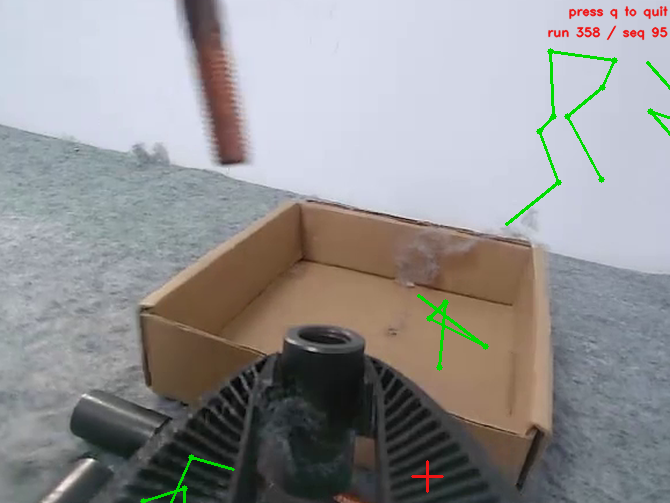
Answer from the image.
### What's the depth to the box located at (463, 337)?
30.2cm

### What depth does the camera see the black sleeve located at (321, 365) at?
11.4cm

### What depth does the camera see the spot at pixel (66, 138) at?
61.2cm

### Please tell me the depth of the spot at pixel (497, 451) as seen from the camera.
18.1cm

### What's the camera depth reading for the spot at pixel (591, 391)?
25.8cm

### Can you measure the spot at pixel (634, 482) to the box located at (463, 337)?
11.4cm

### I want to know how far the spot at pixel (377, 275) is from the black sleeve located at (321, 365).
25.2cm

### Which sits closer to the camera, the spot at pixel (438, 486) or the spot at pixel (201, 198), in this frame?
the spot at pixel (438, 486)

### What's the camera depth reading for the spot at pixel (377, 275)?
36.3cm

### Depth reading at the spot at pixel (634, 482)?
20.7cm

